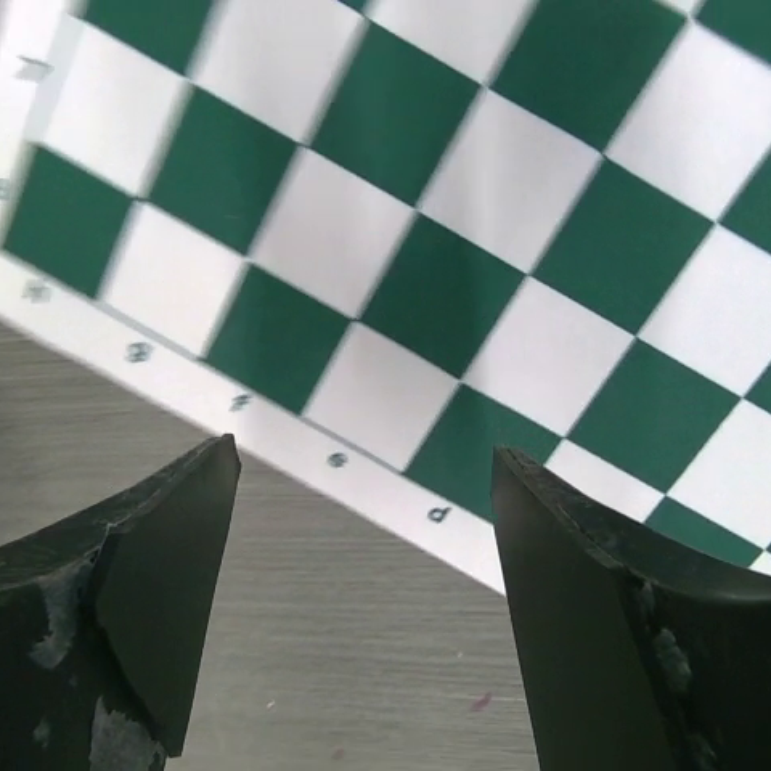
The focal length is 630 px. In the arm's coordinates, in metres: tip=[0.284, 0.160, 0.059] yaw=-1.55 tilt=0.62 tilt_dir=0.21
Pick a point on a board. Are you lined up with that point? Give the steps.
Board: at (468, 225)
Spot straight below the gripper: (384, 401)
Error right in the picture ≈ 0.024 m
Error up in the picture ≈ 0.054 m
Picture right, in the arm's axes = (cos(yaw), sin(yaw)) = (cos(-1.55), sin(-1.55)) = (0.021, -1.000)
Picture up, in the arm's axes = (-sin(yaw), cos(yaw)) = (1.000, 0.021)
Move = error right × picture right + error up × picture up = 0.024 × (0.021, -1.000) + 0.054 × (1.000, 0.021) = (0.055, -0.023) m
Target = tip + move = (0.284, 0.160) + (0.055, -0.023) = (0.339, 0.137) m
Distance to move = √(0.055² + (-0.023)²) = 0.060 m
Lined up (within 0.02 m)? 0.060 ≥ 0.02, so no
